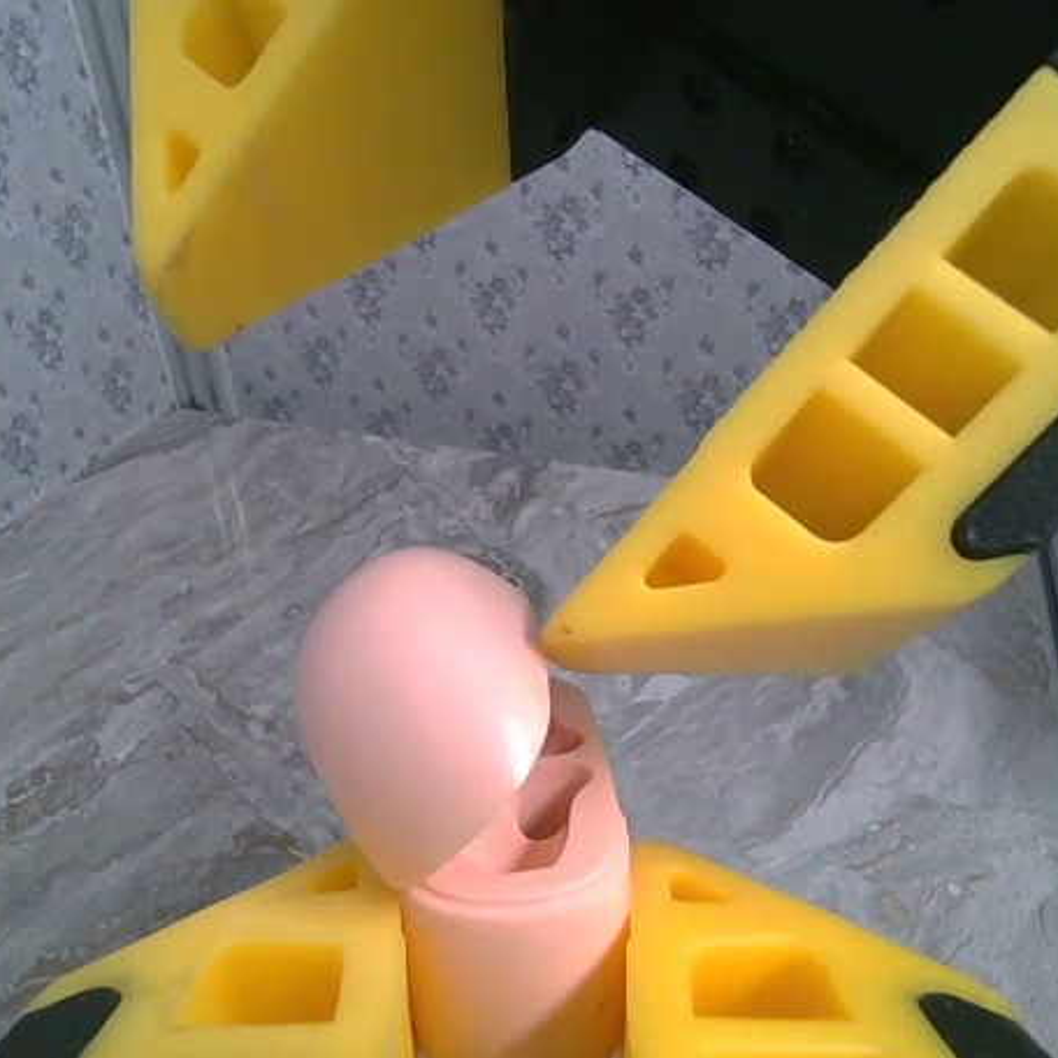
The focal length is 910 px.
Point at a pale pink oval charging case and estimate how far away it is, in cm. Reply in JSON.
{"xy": [458, 759], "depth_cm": 6.7}
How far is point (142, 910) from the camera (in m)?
0.40
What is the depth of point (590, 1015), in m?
0.07
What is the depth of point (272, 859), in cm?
41.9
